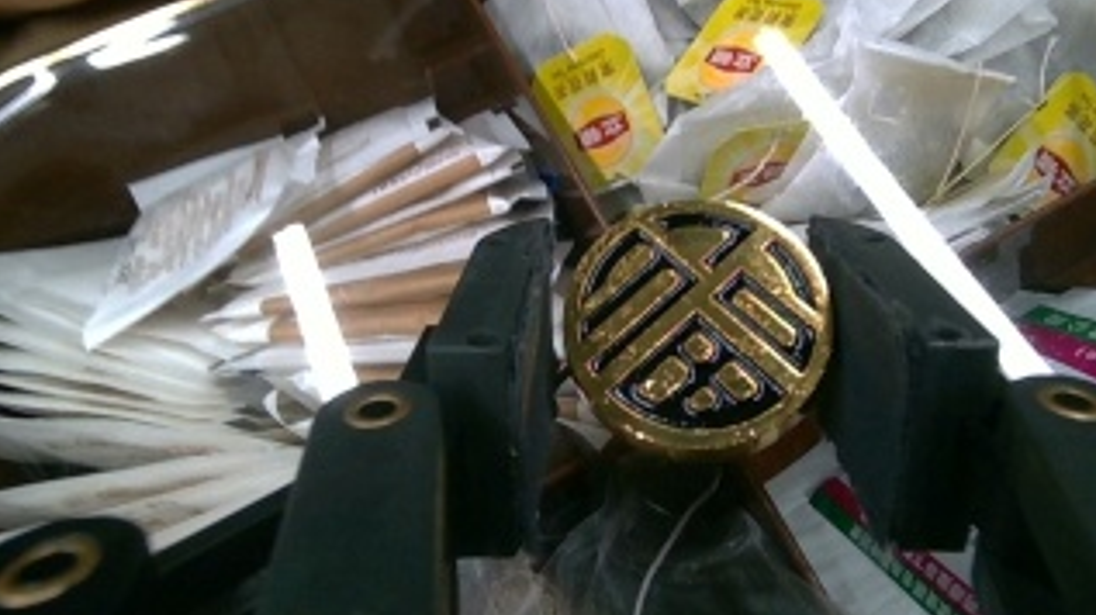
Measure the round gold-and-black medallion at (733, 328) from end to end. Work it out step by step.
Physical size ≈ 3.1 cm
Edges: (568, 328), (834, 328)
Size in pixels = 834 − 568 = 266 px
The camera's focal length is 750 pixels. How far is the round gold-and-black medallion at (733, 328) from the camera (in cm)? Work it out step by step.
Depth = focal length × physical size ÷ size in pixels = 750 × 3.1 ÷ 266 = 8.7 cm
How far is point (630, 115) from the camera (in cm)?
16.6
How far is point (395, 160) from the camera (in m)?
0.17
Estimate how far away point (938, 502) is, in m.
0.07
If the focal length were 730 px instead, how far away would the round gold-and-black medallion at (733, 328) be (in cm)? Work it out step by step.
Depth = focal length × physical size ÷ size in pixels = 730 × 3.1 ÷ 266 = 8.5 cm
